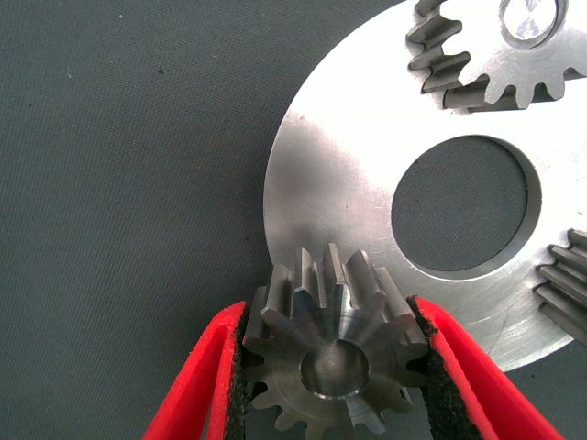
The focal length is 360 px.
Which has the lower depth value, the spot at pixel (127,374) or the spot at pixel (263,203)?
From the camera's viewpoint, the closer of the spot at pixel (127,374) and the spot at pixel (263,203) is the spot at pixel (263,203).
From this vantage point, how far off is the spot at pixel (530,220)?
The range from the camera to the spot at pixel (530,220) is 11.7 centimeters.
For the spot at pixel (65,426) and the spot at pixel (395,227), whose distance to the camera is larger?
Given the spot at pixel (65,426) and the spot at pixel (395,227), the farther one from the lens is the spot at pixel (65,426).
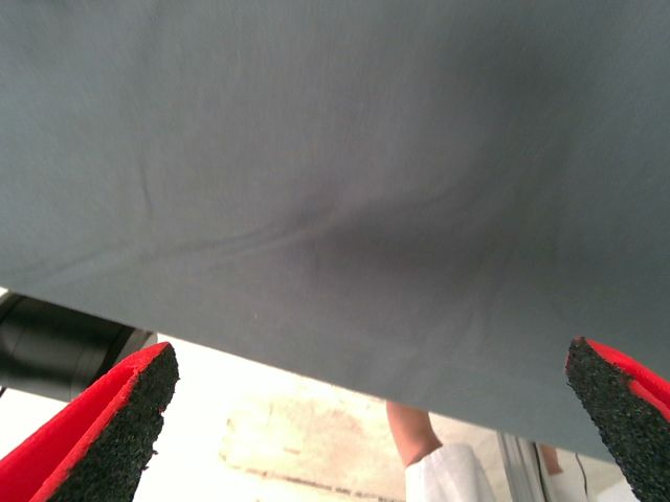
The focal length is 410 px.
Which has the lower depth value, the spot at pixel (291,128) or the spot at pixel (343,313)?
From the camera's viewpoint, the closer of the spot at pixel (291,128) and the spot at pixel (343,313) is the spot at pixel (291,128).
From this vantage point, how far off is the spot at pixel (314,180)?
The range from the camera to the spot at pixel (314,180) is 15.9 centimeters.
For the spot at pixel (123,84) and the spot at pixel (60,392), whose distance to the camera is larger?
Given the spot at pixel (123,84) and the spot at pixel (60,392), the farther one from the lens is the spot at pixel (60,392).
